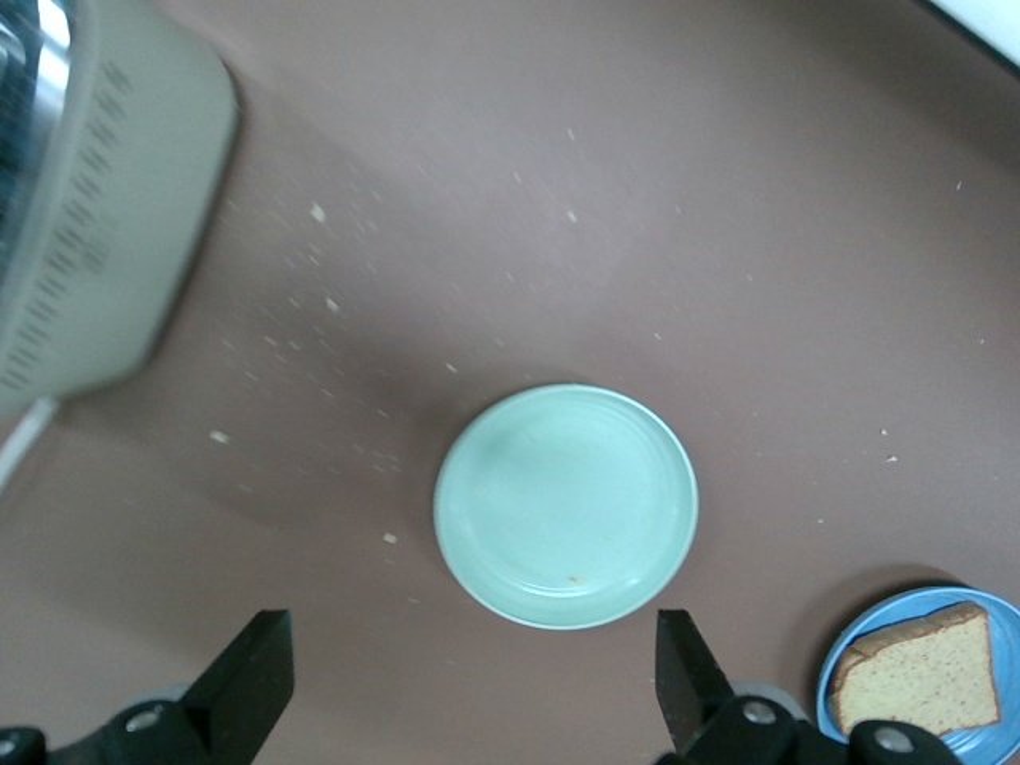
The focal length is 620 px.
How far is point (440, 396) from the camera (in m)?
0.470
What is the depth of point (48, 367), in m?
0.330
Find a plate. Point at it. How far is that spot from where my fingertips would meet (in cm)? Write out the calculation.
Where the fingertips would meet: at (476, 622), depth ≈ 16.4 cm
Plate: at (568, 490), depth ≈ 48.5 cm
Ahead = object depth − fingertip depth = 48.5 − 16.4 = 32.1 cm
Right of the fingertips ≈ 5.2 cm
Down from the fingertips ≈ 1.7 cm
Total distance = √(ahead² + right² + down²) = √(32.1² + 5.2² + 1.7²) = 32.6 cm
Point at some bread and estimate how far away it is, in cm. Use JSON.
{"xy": [918, 670], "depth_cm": 51.5}
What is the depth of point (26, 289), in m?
0.284
